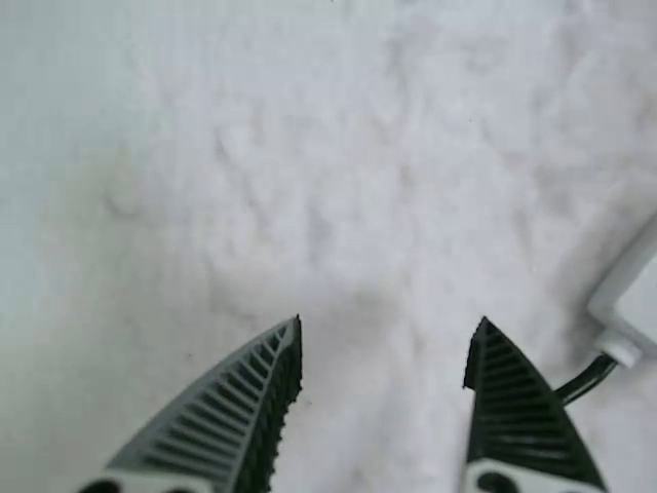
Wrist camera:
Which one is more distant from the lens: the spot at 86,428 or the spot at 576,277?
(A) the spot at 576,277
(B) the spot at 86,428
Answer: B
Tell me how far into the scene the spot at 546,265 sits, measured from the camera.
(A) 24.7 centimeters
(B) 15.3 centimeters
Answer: B
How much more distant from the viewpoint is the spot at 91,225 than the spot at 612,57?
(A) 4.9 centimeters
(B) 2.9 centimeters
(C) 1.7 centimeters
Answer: B
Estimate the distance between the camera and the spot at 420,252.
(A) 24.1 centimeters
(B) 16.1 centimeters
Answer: B
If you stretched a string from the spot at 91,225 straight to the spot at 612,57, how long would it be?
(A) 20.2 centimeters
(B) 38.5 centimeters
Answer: A
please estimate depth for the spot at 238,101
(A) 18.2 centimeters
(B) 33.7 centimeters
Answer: A
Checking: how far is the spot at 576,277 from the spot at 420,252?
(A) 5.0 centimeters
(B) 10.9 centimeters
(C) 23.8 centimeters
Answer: A
